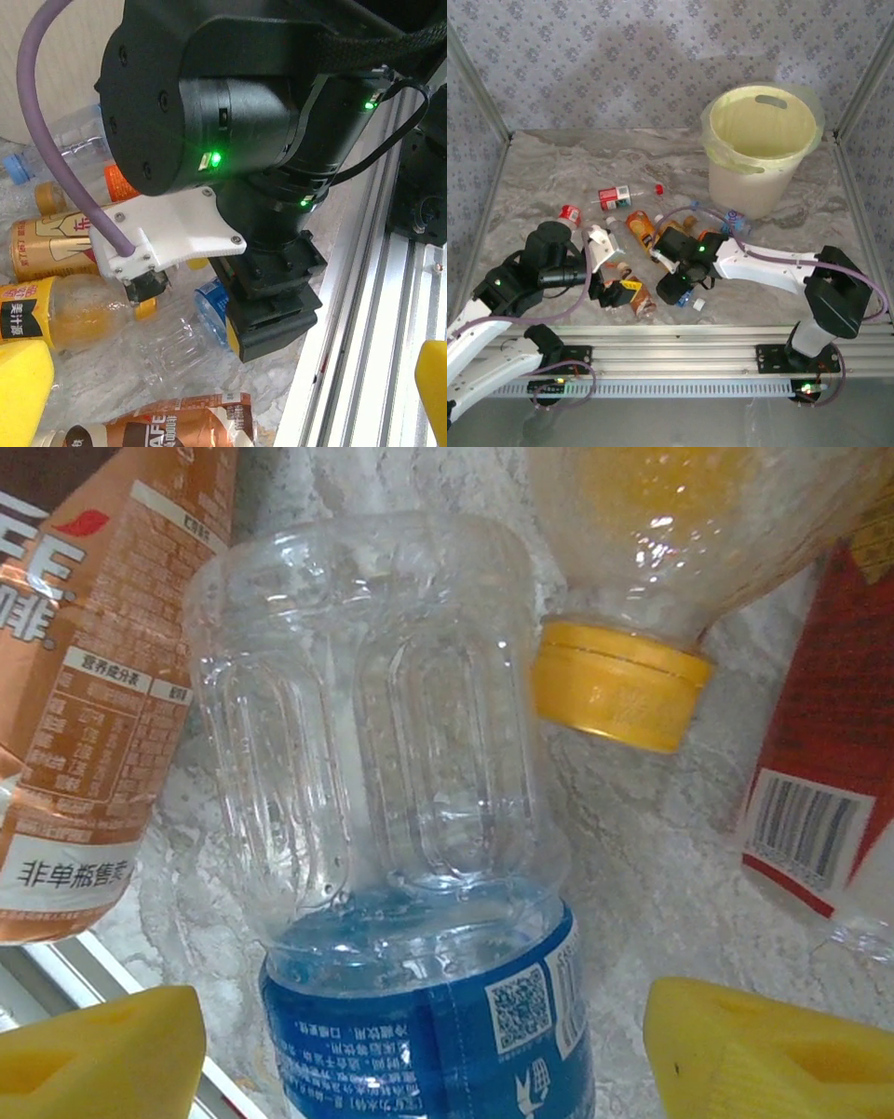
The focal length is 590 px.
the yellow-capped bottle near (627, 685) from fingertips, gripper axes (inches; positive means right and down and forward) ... 1.4, -1.8, 1.0
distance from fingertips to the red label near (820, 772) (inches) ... 3.2
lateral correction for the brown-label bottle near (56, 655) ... left
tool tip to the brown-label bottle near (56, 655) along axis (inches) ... 1.0
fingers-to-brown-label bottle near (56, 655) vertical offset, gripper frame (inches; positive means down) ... -2.0
